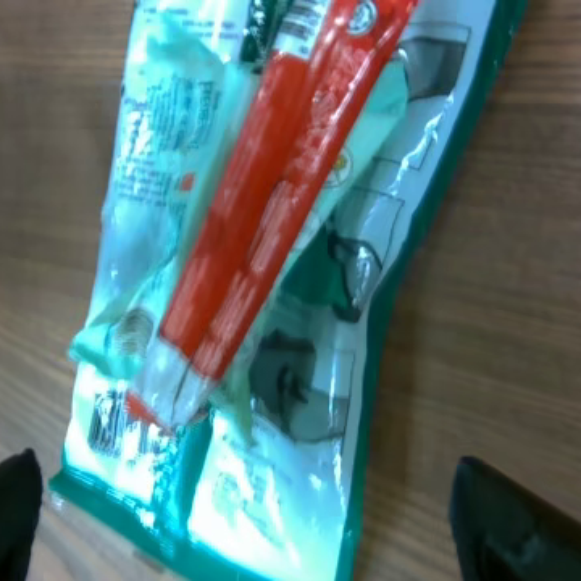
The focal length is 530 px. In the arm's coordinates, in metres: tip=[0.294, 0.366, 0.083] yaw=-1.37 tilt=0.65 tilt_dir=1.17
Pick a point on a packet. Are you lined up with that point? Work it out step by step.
Packet: at (234, 505)
Where the gripper would land, going straight down: (384, 383)
Error right in the image ≈ -0.054 m
Error up in the image ≈ -0.053 m
Image right, in the arm's axes = (cos(yaw), sin(yaw)) = (cos(-1.37), sin(-1.37)) = (0.199, -0.980)
Image up, in the arm's axes = (-sin(yaw), cos(yaw)) = (0.980, 0.199)
Move = error right * image right + error up * image up = -0.054 * (0.199, -0.980) + (-0.053) * (0.980, 0.199) = (-0.063, 0.042) m
New position = tip + move = (0.294, 0.366) + (-0.063, 0.042) = (0.231, 0.408) m
Distance to move = sqrt((-0.063)^2 + 0.042^2) = 0.076 m
Lined up (within 0.02 m)? 0.076 >= 0.02, so no
